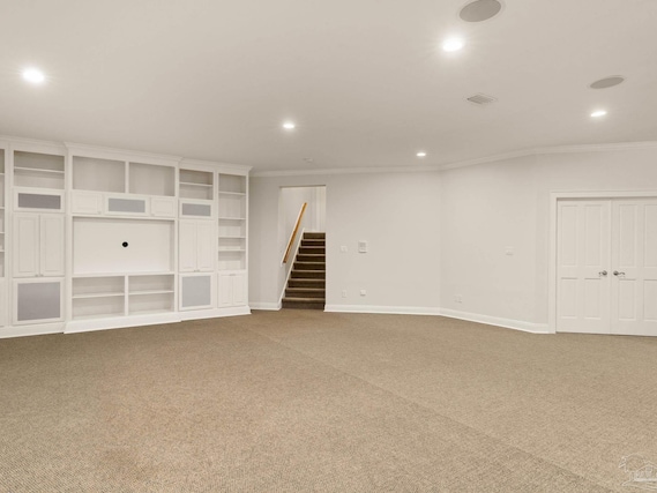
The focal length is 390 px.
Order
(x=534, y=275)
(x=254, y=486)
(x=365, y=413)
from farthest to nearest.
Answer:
(x=534, y=275) > (x=365, y=413) > (x=254, y=486)

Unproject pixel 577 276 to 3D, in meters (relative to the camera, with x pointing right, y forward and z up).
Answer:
(3.70, 5.95, -0.44)

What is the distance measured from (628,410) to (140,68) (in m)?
4.76

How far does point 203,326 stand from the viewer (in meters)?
6.07

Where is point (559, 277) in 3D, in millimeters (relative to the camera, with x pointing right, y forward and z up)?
(3456, 5994, -466)

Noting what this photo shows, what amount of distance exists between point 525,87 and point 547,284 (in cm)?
340

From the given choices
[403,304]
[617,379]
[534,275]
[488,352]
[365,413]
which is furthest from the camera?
[403,304]

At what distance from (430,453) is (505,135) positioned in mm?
4323

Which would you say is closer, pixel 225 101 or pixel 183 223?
pixel 225 101

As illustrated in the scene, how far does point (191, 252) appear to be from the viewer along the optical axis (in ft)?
21.7

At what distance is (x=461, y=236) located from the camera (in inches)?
274

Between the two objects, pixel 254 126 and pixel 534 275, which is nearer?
pixel 254 126

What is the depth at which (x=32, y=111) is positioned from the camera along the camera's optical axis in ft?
13.8

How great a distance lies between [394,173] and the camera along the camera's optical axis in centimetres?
741

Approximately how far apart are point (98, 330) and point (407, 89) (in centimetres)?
534

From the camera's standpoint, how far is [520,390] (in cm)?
348

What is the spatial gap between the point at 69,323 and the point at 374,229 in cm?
521

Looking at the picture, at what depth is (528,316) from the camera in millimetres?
6041

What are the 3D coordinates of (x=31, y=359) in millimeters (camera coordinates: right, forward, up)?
(-3262, 4173, -1242)

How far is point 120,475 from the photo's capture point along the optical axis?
2103 mm

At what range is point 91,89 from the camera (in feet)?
11.9

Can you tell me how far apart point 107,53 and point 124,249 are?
155 inches

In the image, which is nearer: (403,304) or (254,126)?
(254,126)
